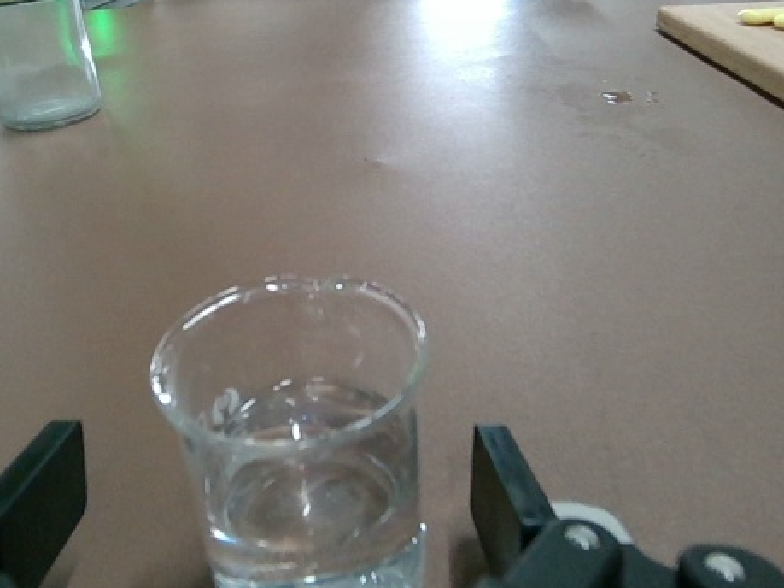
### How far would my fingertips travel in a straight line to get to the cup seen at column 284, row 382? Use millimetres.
31mm

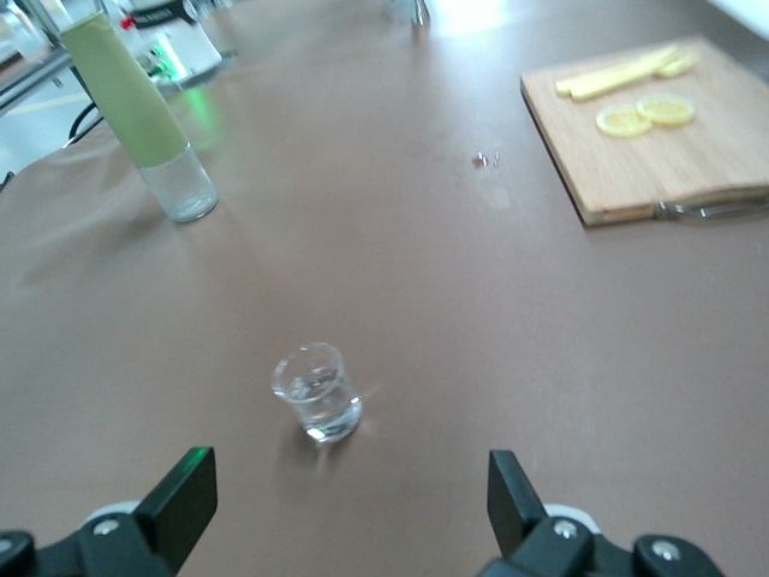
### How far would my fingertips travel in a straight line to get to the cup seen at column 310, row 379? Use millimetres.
206mm

